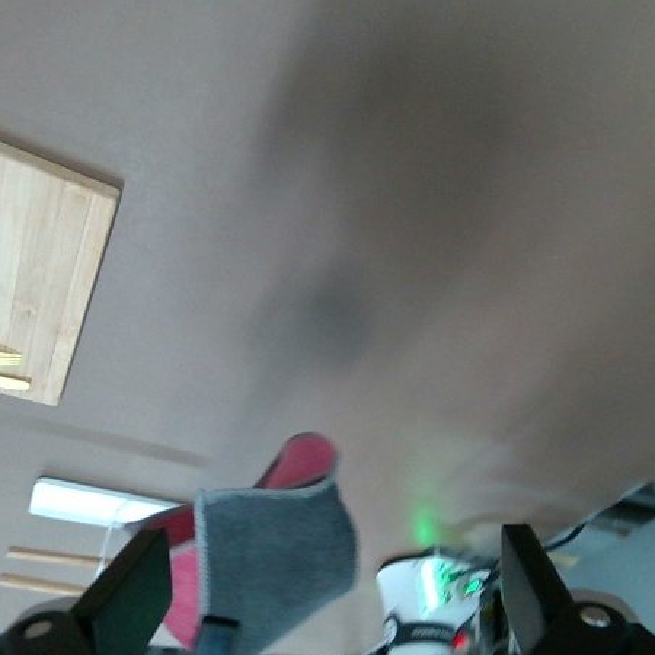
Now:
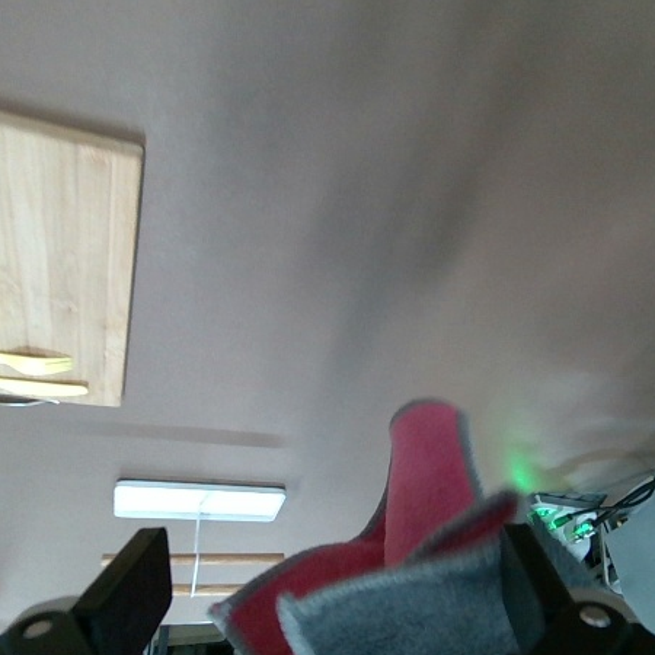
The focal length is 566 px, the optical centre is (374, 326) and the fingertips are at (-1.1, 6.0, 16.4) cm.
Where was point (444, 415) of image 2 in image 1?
[322, 450]
